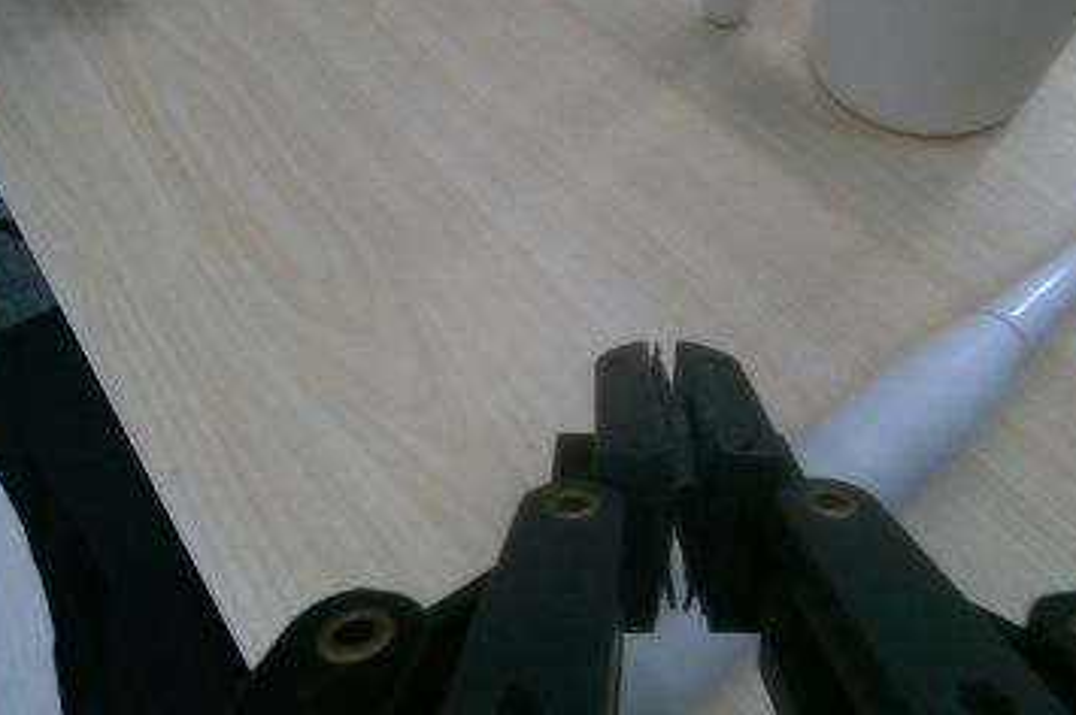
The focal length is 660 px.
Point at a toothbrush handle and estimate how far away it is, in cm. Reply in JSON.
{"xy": [892, 431], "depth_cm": 13.8}
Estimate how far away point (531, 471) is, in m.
0.158
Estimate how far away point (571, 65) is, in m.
0.223
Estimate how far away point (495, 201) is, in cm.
19.7
